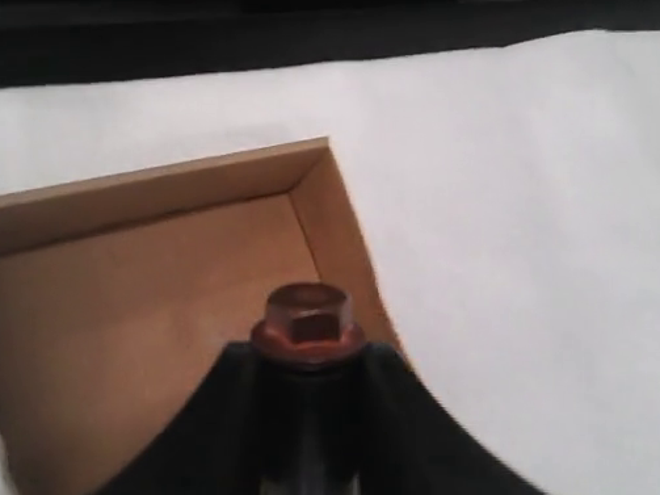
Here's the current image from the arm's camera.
Q: how far is it point (101, 101) to the sleeved bolt at (301, 319)
Measure in inches.
A: The straight-line distance between point (101, 101) and the sleeved bolt at (301, 319) is 8.3 inches.
Q: How far from the camera would you say the sleeved bolt at (301, 319) is (inches)?
A: Along the camera's viewing axis, the sleeved bolt at (301, 319) is 4.1 inches out.
Q: For this image, determine the depth of point (556, 75). Measure in inches.
A: Point (556, 75) has a depth from the camera of 16.3 inches.
